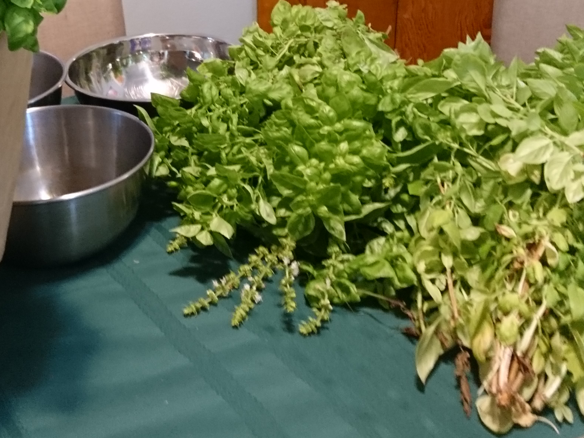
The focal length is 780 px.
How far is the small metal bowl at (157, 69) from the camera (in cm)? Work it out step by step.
Edge pixels: (76, 95), (228, 44)
True size ≈ 25.6 cm
Size in the image = √((228 - 76)² + (95 - 44)²) = 160 px
Distance = focal length · true size / size in the image = 780 · 25.6 / 160 = 124.8 cm
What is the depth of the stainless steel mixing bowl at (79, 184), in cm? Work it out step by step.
Edge pixels: (74, 104), (74, 262)
True size ≈ 18.5 cm
Size in the image = 262 - 104 = 158 px
Distance = focal length · true size / size in the image = 780 · 18.5 / 158 = 91.3 cm
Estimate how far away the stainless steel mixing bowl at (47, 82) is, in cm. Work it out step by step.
Edge pixels: (47, 52), (41, 106)
True size ≈ 7.9 cm
Size in the image = √((47 - 41)² + (106 - 52)²) = 54 px
Distance = focal length · true size / size in the image = 780 · 7.9 / 54 = 114.1 cm
